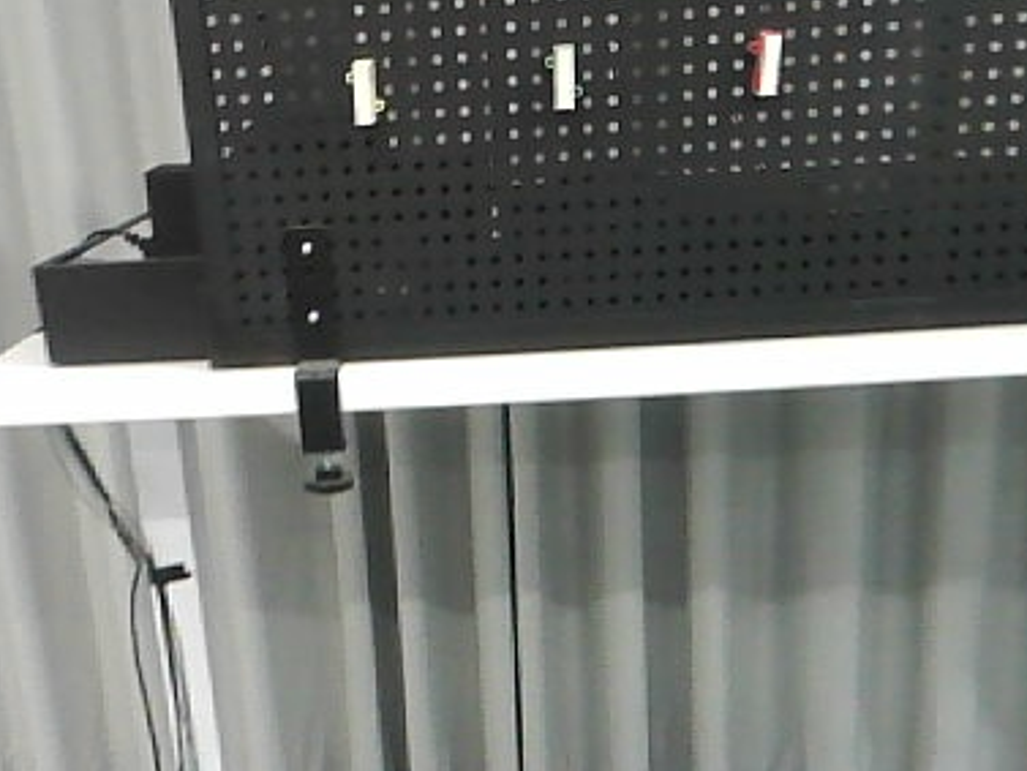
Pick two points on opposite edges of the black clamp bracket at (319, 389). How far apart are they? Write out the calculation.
Real size ~ 18.3 cm
Edges: (305, 226), (329, 495)
Size in the image = sqrt((329 - 305)**2 + (495 - 226)**2) = 270 px
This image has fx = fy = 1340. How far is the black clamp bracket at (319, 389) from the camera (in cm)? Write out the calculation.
Distance = focal length * real size / size in the image = 1340 * 18.3 / 270 = 90.8 cm
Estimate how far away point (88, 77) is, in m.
1.612
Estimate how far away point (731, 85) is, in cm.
86.0
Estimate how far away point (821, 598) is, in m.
1.716
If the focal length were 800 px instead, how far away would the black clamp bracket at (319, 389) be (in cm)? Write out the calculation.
Distance = focal length * real size / size in the image = 800 * 18.3 / 270 = 54.2 cm
